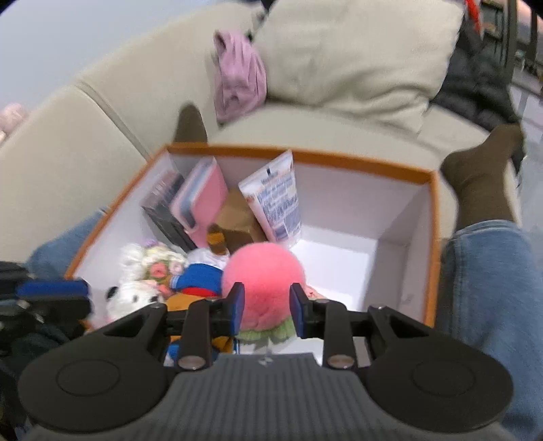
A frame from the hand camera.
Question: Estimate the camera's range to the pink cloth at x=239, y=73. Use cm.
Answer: 45.7 centimetres

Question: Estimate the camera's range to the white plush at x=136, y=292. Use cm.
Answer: 21.1 centimetres

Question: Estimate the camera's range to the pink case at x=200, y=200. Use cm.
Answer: 24.7 centimetres

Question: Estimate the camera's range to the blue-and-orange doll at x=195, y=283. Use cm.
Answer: 23.7 centimetres

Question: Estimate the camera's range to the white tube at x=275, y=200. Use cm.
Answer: 24.4 centimetres

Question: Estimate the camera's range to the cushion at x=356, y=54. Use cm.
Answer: 36.7 centimetres

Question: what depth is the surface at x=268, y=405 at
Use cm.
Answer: 4.0 centimetres

